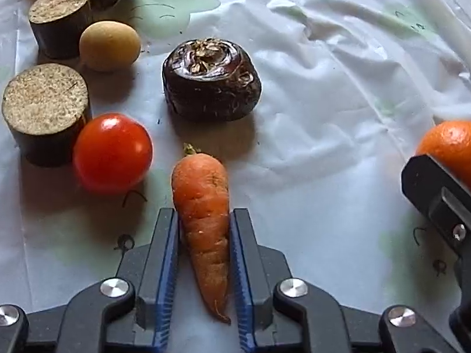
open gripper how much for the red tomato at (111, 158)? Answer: 0.028 m wide.
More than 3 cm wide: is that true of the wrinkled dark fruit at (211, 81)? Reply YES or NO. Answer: YES
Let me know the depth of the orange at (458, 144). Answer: Roughly 0.112 m from the viewpoint.
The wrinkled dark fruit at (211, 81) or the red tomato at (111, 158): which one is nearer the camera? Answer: The red tomato, by the look of it.
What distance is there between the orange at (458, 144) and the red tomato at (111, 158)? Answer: Looks like 0.130 m.
